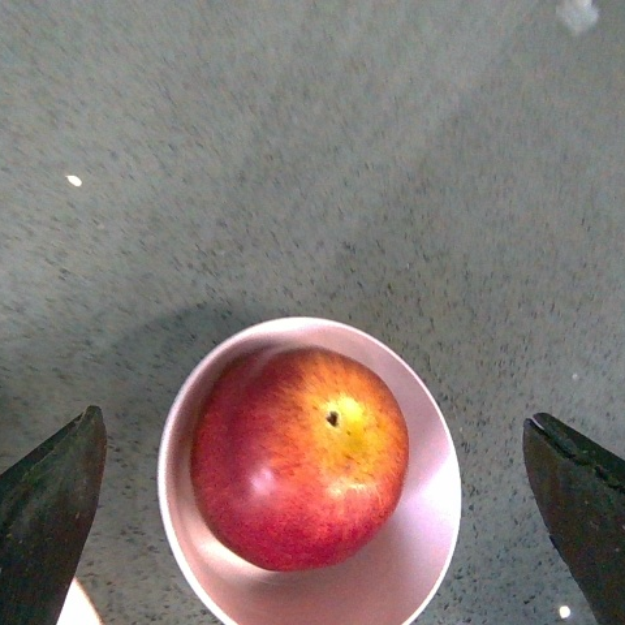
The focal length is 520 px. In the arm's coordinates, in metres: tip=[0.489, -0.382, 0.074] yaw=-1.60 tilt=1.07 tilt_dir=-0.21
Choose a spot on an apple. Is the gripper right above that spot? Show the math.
Apple: pixel (298, 452)
Going straight down, the gripper lands at: (216, 494)
Error right in the image ≈ 0.019 m
Error up in the image ≈ 0.010 m
Image right, in the arm's axes = (cos(yaw), sin(yaw)) = (cos(-1.60), sin(-1.60)) = (-0.029, -1.000)
Image up, in the arm's axes = (-sin(yaw), cos(yaw)) = (1.000, -0.029)
Move = error right × image right + error up × image up = 0.019 × (-0.029, -1.000) + 0.010 × (1.000, -0.029) = (0.009, -0.019) m
Target = tip + move = (0.489, -0.382) + (0.009, -0.019) = (0.498, -0.401) m
Length of the move = √(0.009² + (-0.019)²) = 0.021 m
Lined up (within 0.02 m)? 0.021 ≥ 0.02, so no
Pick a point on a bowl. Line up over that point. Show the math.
Bowl: pixel (386, 585)
Going straight down, the gripper lands at: (216, 494)
Error right in the image ≈ 0.072 m
Error up in the image ≈ -0.023 m
Image right, in the arm's axes = (cos(yaw), sin(yaw)) = (cos(-1.60), sin(-1.60)) = (-0.029, -1.000)
Image up, in the arm's axes = (-sin(yaw), cos(yaw)) = (1.000, -0.029)
Move = error right × image right + error up × image up = 0.072 × (-0.029, -1.000) + (-0.023) × (1.000, -0.029) = (-0.025, -0.071) m
Target = tip + move = (0.489, -0.382) + (-0.025, -0.071) = (0.464, -0.453) m
Length of the move = √((-0.025)² + (-0.071)²) = 0.075 m
Lined up already (within 0.02 m)? 0.075 ≥ 0.02, so no
